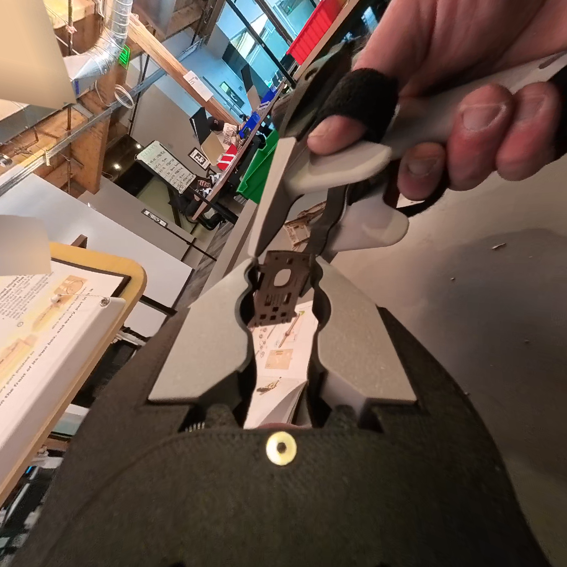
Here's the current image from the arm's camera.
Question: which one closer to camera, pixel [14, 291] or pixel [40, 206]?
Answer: Pixel [14, 291], I think.

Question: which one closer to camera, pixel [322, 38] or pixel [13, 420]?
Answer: Pixel [13, 420], I think.

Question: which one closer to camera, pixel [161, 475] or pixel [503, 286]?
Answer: Pixel [161, 475], I think.

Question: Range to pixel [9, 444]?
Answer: About 21.9 centimeters.

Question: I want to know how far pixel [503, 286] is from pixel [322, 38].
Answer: It comes to 171.4 centimeters.

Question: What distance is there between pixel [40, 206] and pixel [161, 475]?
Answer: Around 538.4 centimeters.

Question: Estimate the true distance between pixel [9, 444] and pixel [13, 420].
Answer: 2.0 centimeters

